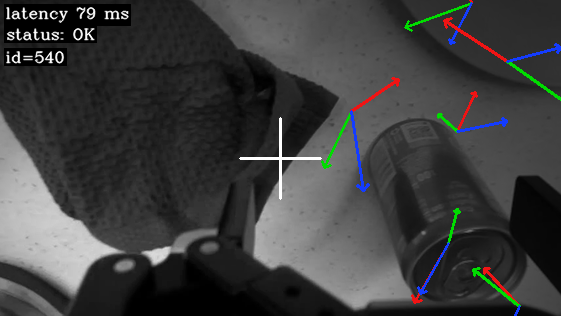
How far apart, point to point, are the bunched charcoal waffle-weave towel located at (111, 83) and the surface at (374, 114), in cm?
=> 15.8 cm
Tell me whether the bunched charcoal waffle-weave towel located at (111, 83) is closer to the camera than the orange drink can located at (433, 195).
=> yep
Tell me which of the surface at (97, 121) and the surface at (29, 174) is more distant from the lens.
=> the surface at (29, 174)
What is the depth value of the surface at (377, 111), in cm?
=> 29.2 cm
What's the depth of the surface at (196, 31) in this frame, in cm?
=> 21.7 cm
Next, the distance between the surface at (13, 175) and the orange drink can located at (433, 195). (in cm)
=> 25.6 cm
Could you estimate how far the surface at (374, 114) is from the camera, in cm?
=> 29.2 cm
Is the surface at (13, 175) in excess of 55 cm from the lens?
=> nope
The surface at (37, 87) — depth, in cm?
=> 18.3 cm
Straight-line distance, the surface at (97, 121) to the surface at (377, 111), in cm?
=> 16.4 cm
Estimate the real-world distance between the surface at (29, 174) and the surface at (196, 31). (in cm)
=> 16.6 cm
